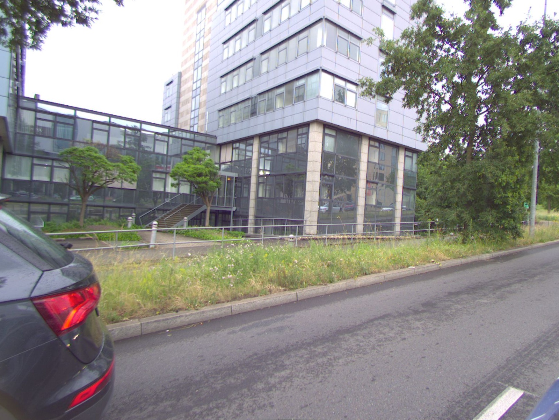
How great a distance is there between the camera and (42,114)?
1109 inches

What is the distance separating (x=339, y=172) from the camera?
25703 millimetres

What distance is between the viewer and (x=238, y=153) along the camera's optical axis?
3285 centimetres

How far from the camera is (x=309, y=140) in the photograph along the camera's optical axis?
80.2 feet

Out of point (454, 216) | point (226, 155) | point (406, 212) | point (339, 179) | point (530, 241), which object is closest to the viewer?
point (454, 216)

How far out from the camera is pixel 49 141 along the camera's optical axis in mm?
27334

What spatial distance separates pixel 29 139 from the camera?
1048 inches

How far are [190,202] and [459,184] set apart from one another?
26.7 m

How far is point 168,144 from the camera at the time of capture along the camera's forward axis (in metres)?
32.7

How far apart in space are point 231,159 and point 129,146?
35.6ft

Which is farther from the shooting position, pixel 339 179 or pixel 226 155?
pixel 226 155

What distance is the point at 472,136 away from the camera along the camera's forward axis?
13235 mm

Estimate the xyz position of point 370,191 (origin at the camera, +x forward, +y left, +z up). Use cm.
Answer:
(2880, -768, 150)

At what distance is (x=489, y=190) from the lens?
1174cm

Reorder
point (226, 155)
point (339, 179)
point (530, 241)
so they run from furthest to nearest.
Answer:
point (226, 155) > point (339, 179) > point (530, 241)

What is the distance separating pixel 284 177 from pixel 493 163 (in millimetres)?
17024

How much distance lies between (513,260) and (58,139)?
101 ft

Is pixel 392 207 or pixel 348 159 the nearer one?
pixel 348 159

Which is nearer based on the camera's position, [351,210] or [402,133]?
[351,210]

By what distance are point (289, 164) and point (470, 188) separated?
1564 cm

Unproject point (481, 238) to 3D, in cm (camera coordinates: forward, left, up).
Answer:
(1127, -669, -91)

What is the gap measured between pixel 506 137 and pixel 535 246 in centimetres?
433

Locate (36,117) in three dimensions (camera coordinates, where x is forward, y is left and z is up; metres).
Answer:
(26.82, 18.39, 6.72)
